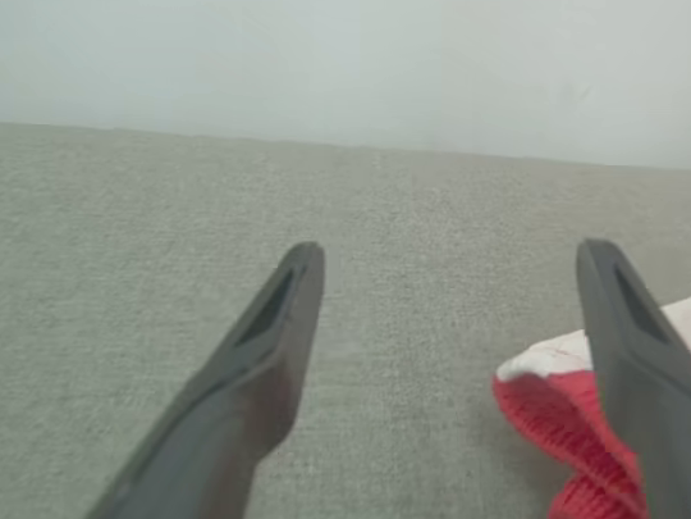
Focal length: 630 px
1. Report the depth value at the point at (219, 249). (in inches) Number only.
11.4
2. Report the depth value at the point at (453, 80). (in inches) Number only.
21.5
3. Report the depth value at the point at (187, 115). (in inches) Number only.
22.3
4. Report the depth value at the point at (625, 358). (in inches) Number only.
3.2
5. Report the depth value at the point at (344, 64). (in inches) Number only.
21.3
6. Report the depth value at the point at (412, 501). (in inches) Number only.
7.4
